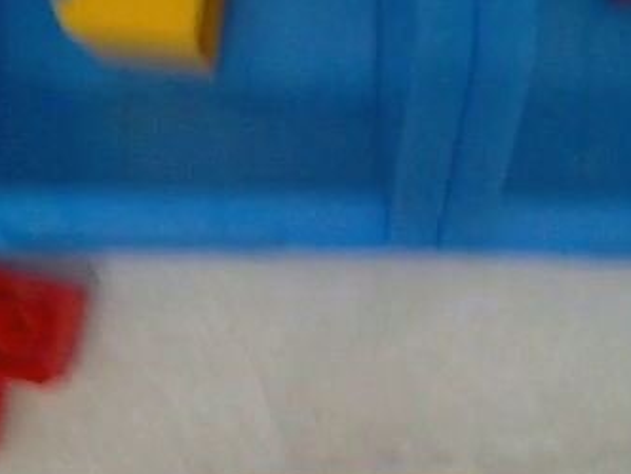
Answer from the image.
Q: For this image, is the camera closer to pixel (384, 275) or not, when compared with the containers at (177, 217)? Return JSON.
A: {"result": false}
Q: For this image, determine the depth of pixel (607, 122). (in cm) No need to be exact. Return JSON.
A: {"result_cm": 24}
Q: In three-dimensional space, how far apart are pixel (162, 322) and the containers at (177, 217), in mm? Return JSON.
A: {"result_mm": 67}
